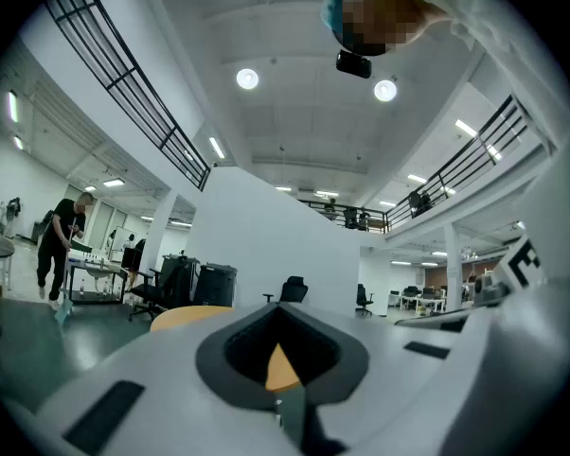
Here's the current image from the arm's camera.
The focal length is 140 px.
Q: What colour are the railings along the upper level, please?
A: The railings along the upper level are black.
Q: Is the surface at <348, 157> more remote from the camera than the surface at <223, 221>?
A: Yes
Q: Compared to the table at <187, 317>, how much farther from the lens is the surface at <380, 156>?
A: 4.13 m
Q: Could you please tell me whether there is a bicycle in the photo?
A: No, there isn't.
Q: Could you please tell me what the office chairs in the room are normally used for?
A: They are normally used for sitting on, usually while working at a desk.
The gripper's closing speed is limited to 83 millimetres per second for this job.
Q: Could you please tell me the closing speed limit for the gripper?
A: The gripper's closing speed is limited to 83 millimetres per second.
